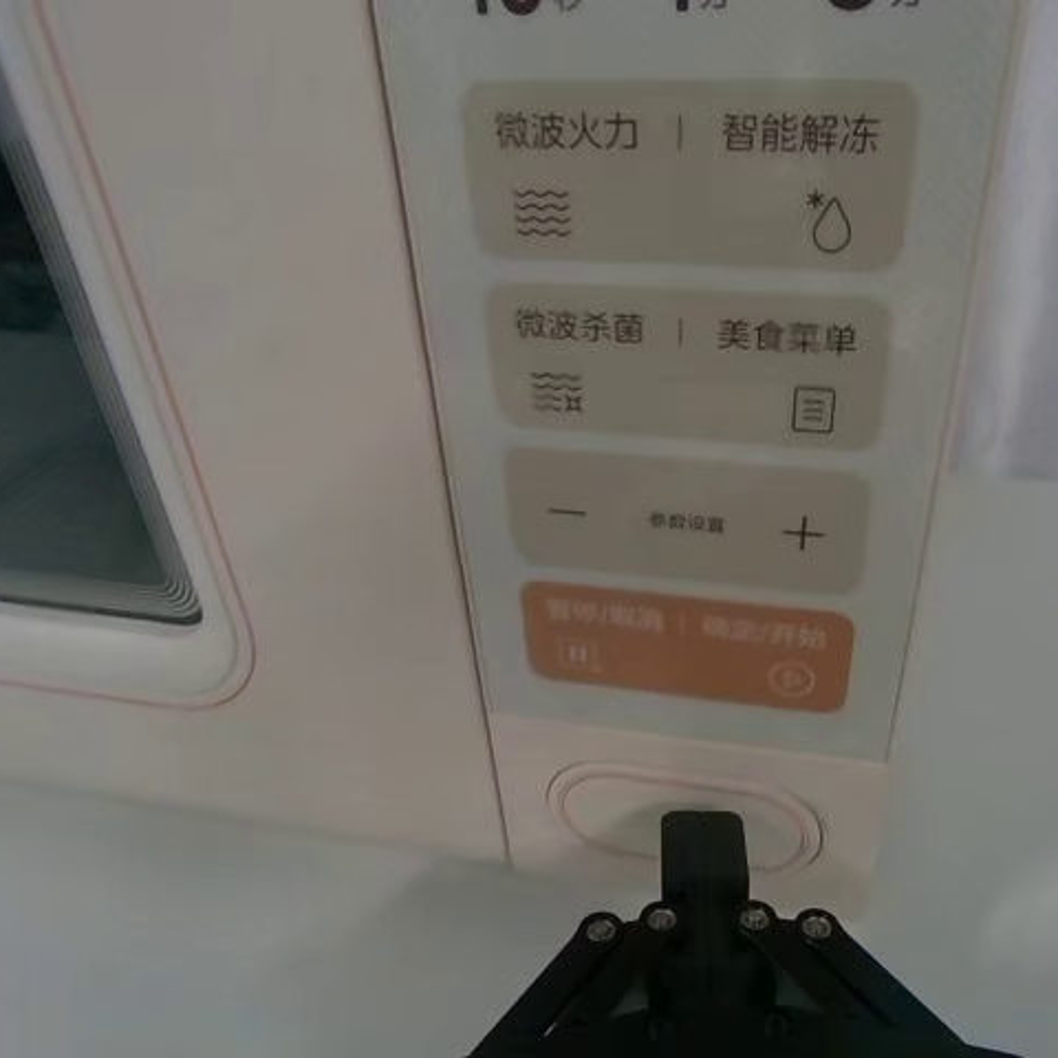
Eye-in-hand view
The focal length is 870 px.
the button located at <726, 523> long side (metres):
0.058
